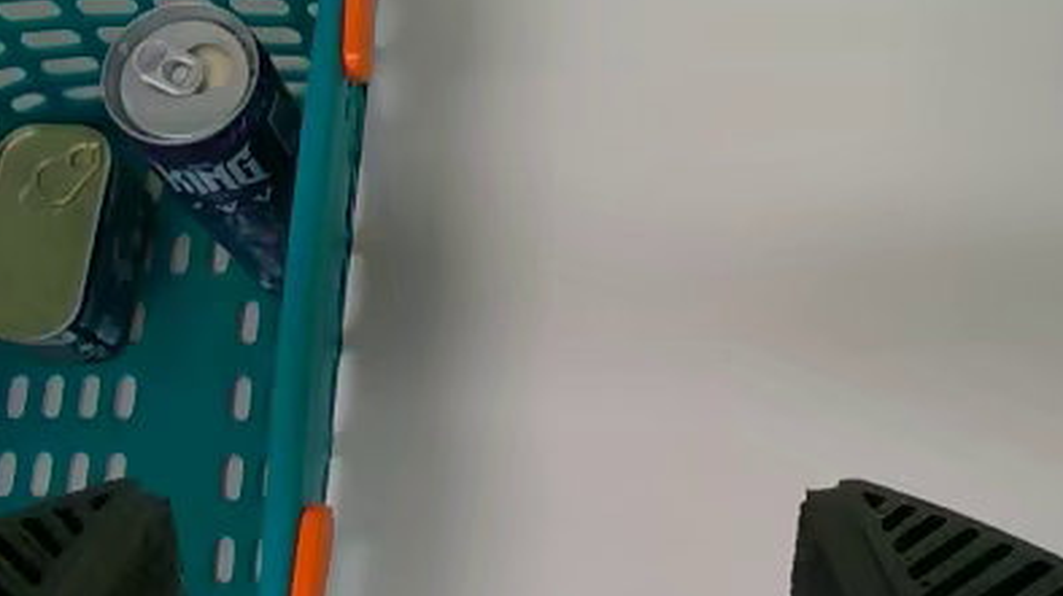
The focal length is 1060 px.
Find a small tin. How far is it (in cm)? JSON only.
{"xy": [63, 227], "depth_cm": 45.7}
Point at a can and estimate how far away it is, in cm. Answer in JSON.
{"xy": [195, 93], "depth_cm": 35.2}
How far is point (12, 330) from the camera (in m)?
0.447
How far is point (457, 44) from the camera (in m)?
0.367
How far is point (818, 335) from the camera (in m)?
0.335
